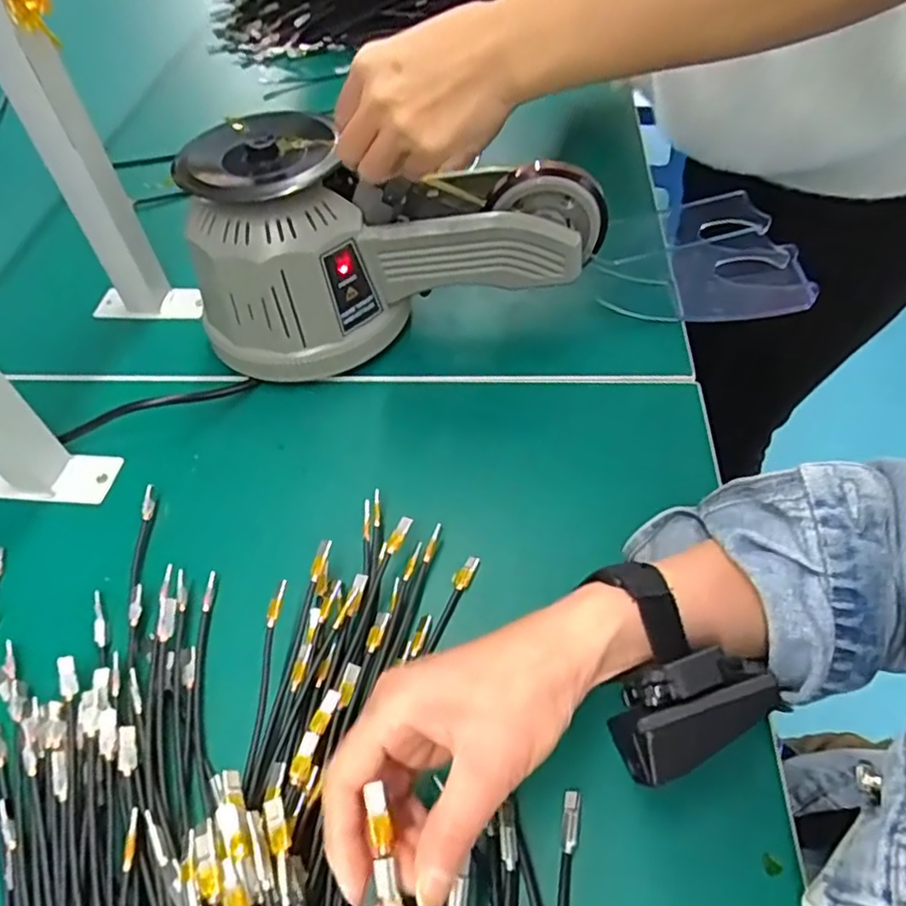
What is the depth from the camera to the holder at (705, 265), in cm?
49.8
